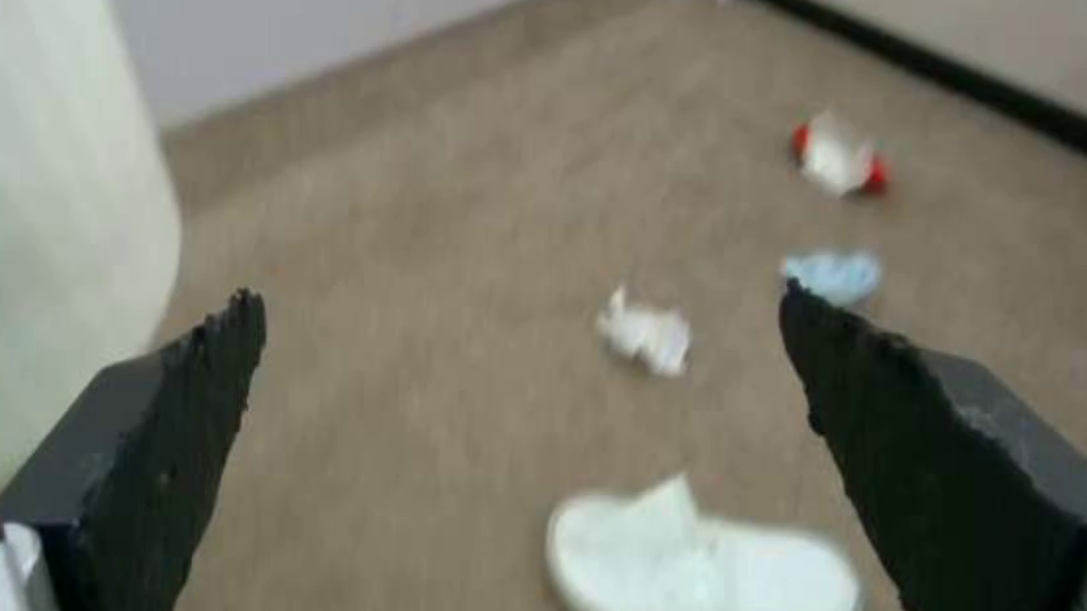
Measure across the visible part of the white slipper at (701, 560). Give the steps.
True span ≈ 26.5 cm
Opposite edges: (547, 560), (847, 560)
Span in the image = 847 - 547 = 300 px
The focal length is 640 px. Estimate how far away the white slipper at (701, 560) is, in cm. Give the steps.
Distance = focal length · true span / span in the image = 640 · 26.5 / 300 = 56.5 cm
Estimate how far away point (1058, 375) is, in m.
0.791
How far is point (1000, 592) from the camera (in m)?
0.078
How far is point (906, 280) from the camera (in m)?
0.883
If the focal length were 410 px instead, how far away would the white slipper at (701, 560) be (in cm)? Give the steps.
Distance = focal length · true span / span in the image = 410 · 26.5 / 300 = 36.2 cm
